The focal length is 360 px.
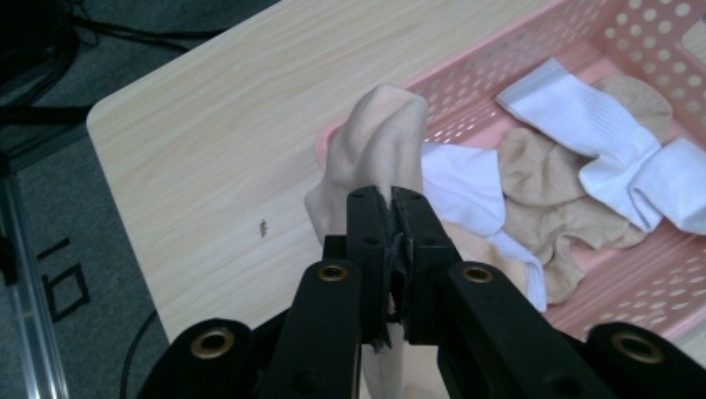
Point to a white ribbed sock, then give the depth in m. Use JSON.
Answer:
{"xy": [600, 150], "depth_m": 0.272}

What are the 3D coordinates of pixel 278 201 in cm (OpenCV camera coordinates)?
(-6.6, 0.2, 32.4)

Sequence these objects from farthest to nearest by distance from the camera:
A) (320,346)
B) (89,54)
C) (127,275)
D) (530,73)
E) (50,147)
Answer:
(89,54)
(50,147)
(127,275)
(530,73)
(320,346)

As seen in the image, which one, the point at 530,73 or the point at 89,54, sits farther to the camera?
the point at 89,54

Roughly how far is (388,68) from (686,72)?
0.788 feet

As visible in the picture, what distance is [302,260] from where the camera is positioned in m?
0.306

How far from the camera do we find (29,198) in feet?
3.568

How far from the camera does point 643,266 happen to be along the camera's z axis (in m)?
0.275

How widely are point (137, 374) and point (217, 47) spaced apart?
2.887ft

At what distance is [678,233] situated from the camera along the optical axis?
0.917 ft

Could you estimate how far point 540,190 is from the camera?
283 millimetres

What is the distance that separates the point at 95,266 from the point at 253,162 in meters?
0.930

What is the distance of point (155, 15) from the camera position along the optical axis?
4.116 ft

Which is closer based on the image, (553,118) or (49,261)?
(553,118)

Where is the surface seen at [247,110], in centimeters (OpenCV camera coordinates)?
(-10.4, -8.8, 35.7)

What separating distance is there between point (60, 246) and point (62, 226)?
0.197 feet

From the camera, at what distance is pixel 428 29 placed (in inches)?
14.35

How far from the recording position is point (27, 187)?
3.619ft
